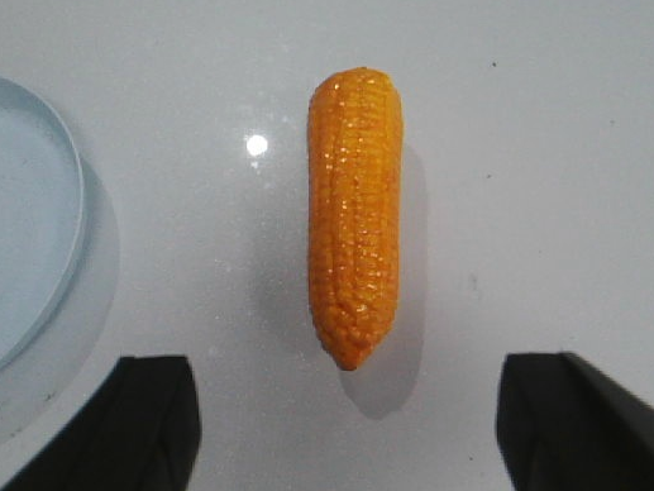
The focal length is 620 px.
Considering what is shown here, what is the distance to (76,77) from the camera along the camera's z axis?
1.155 ft

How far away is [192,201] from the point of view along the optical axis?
315mm

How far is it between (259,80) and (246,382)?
0.161m

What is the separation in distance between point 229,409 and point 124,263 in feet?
0.295

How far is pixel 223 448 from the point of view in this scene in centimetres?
27.1

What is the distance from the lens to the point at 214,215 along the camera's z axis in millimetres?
311

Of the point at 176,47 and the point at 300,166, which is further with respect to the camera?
the point at 176,47

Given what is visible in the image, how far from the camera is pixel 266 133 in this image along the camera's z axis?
0.325 meters

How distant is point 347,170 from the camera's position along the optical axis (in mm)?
260

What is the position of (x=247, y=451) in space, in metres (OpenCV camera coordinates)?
(-0.034, 0.088, 0.270)

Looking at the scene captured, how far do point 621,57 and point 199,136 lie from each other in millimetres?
221

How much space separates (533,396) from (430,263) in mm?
194

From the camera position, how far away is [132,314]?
0.976 feet

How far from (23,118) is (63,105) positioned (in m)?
0.022

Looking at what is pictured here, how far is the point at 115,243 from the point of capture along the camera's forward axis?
0.312 m

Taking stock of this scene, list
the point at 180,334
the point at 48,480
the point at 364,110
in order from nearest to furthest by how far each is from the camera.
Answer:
the point at 48,480 < the point at 364,110 < the point at 180,334

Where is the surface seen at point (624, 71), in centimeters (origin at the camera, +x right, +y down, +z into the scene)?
(15.0, -8.8, 31.3)

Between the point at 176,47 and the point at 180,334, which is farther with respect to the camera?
the point at 176,47

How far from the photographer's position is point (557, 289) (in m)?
0.279

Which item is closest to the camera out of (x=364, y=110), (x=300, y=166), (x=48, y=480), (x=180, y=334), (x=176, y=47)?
(x=48, y=480)

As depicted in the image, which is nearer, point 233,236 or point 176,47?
point 233,236

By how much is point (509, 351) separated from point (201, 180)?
0.170 m

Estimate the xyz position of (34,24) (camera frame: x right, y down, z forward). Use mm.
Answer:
(-172, -130, 370)
